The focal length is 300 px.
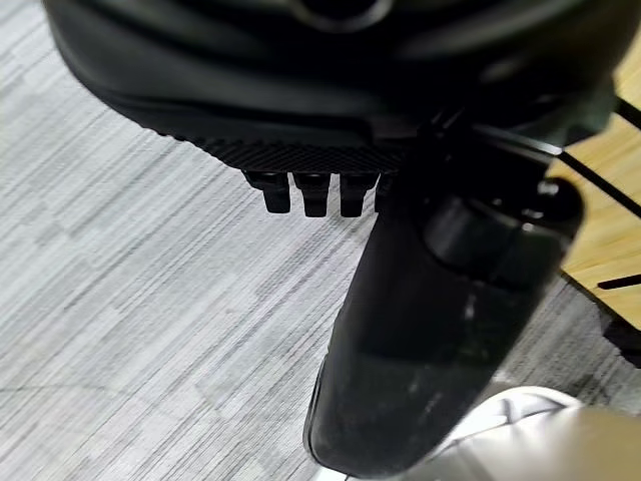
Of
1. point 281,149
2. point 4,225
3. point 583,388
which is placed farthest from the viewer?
point 4,225

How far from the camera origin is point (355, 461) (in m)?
0.086

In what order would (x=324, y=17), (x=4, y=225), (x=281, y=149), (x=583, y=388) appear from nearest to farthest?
(x=324, y=17) → (x=281, y=149) → (x=583, y=388) → (x=4, y=225)

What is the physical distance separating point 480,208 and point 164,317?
2.313 ft

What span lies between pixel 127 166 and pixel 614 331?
1073 millimetres

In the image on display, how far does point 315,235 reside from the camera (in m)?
0.653

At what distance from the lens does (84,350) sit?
0.618 meters

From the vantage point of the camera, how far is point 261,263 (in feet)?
2.117

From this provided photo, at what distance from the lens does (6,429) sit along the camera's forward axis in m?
0.585

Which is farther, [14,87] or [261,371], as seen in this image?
[14,87]

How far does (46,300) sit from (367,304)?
85.9cm

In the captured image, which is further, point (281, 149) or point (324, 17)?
point (281, 149)

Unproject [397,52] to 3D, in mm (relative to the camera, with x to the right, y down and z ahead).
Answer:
(8, -27, 41)

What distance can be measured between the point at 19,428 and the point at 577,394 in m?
1.067

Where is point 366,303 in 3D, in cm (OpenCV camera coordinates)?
(0.6, 1.1, 6.4)

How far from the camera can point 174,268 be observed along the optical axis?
2.135 ft

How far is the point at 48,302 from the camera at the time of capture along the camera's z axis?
25.40 inches

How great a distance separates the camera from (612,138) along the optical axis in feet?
1.026

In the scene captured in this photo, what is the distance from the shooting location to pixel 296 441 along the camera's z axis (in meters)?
0.566

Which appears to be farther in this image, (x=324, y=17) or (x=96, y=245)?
(x=96, y=245)

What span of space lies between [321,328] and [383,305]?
56.8cm

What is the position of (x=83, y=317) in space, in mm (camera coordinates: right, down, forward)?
(-525, 133, 634)

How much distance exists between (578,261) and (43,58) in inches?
53.95
